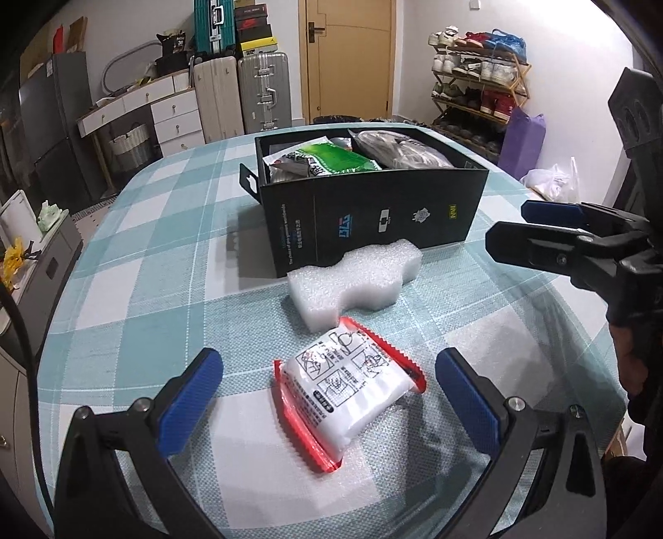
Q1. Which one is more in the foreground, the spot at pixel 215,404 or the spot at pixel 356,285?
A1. The spot at pixel 215,404.

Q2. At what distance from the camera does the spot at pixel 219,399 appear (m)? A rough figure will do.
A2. 0.12 m.

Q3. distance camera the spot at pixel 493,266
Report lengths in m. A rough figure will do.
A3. 0.19 m.

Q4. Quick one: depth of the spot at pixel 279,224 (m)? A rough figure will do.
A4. 0.15 m.

